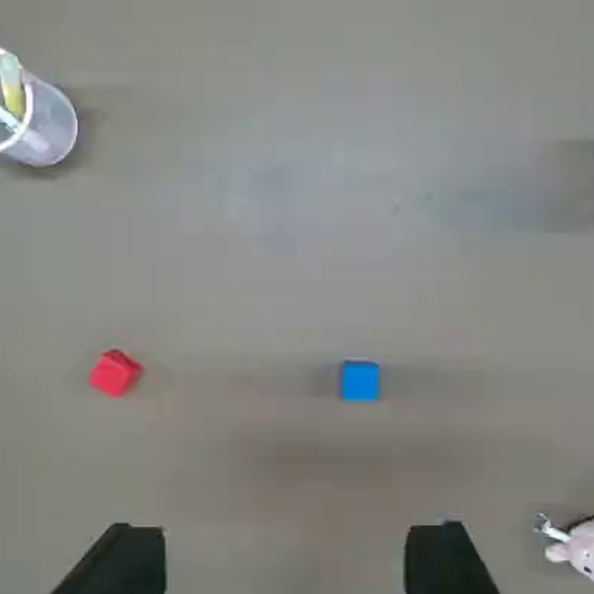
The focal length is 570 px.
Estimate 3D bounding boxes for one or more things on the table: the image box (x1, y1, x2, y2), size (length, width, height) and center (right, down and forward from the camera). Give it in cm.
- red cube: [89, 349, 143, 397], [4.1, 4.0, 3.5], [-18.9, 8.0, 60.2] cm
- blue cube: [340, 359, 379, 401], [3.9, 3.8, 3.4], [6.5, 8.6, 58.7] cm

